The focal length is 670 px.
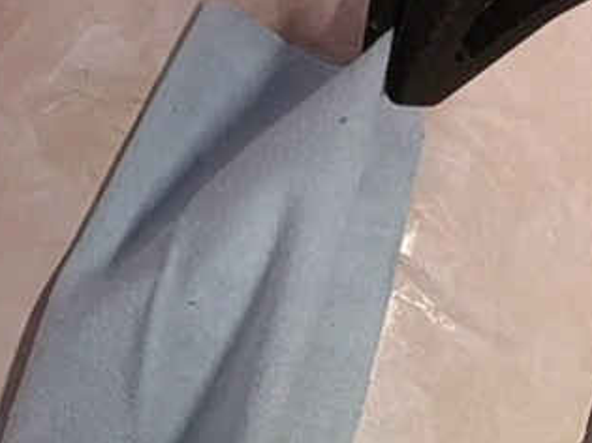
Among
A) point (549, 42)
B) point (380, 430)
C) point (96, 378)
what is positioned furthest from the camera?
point (549, 42)

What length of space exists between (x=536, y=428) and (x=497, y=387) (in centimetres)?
1.6

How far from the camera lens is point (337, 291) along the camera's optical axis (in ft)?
0.460

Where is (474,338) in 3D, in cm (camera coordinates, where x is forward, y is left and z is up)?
(15.2, -4.2, -2.7)

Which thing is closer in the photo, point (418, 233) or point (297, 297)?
point (297, 297)

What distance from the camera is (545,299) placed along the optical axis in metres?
0.161

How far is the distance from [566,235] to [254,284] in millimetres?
90

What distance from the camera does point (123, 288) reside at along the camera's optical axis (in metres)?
0.124

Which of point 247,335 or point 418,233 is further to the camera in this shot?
point 418,233

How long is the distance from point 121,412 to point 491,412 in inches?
3.35

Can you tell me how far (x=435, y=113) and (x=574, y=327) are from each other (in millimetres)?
66

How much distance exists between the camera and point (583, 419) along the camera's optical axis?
156mm

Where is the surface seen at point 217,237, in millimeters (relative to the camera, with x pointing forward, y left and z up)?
(127, 15, -3)

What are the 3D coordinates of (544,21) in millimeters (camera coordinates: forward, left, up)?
(123, -50, 40)

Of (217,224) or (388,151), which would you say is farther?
(388,151)

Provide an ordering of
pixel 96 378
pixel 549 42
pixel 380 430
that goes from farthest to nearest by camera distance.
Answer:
pixel 549 42 → pixel 380 430 → pixel 96 378

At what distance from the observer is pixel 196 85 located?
145 mm

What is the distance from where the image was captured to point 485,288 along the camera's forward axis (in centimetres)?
15.6

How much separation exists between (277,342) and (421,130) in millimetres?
67

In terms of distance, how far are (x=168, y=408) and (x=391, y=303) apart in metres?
0.055

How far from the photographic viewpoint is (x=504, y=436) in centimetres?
14.8

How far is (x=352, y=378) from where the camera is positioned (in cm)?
13.8

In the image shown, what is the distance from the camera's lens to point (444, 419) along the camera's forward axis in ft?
0.473
